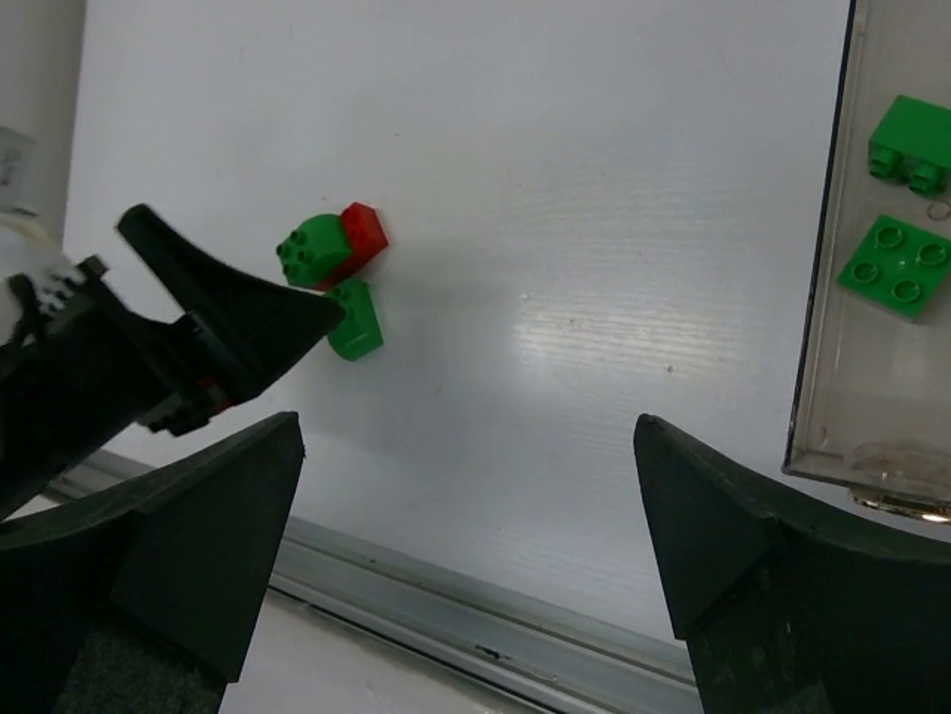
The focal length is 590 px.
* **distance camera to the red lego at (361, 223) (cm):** 39
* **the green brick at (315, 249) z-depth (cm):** 38
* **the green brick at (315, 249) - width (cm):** 3
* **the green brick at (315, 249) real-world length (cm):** 5
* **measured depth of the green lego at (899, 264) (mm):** 228
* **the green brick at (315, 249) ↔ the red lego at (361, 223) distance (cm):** 3
